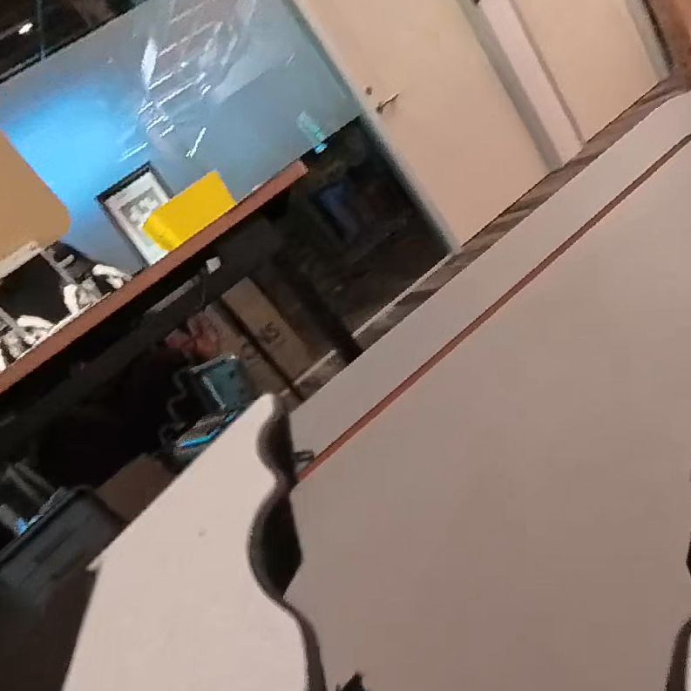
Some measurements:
Say the depth of the spot at (93,104). Measure in feet. Tell me briefly.
Close to 12.8 ft.
Not the pixel distance, the real one: how far is the spot at (161,20) from the spot at (408,203) (feet)? Tell me briefly.
Straight line: 4.9 ft.
Is the spot at (408,203) at less than 26 ft from the camera? Answer yes or no.
Yes.
Which one's further back, the spot at (254,265) or the spot at (161,20)? Tell me briefly.
It would be the spot at (161,20).
Looking at this photo, what's the depth of the spot at (403,557) (feet)? Tell me briefly.
Somewhere near 1.1 ft.
Tell me how far it is between the spot at (403,557) and the spot at (254,265). Measure in feet. Tell me briefly.
Close to 5.0 ft.
